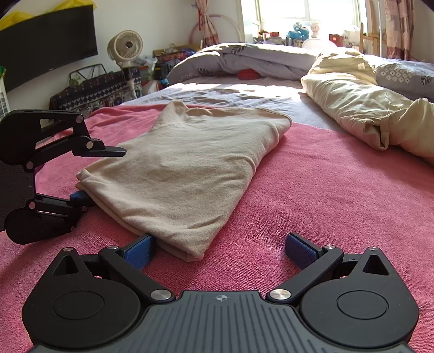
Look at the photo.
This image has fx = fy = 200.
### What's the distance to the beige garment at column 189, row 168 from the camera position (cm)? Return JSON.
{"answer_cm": 19}

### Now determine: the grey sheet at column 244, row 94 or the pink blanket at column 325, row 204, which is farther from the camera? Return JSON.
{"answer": "grey sheet"}

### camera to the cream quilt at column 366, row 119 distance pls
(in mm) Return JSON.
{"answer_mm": 259}

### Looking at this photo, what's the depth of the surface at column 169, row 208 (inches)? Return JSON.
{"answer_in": 6}

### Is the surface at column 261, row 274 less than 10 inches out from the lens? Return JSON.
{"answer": true}

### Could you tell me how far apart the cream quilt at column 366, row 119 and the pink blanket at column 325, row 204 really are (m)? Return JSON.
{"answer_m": 0.21}

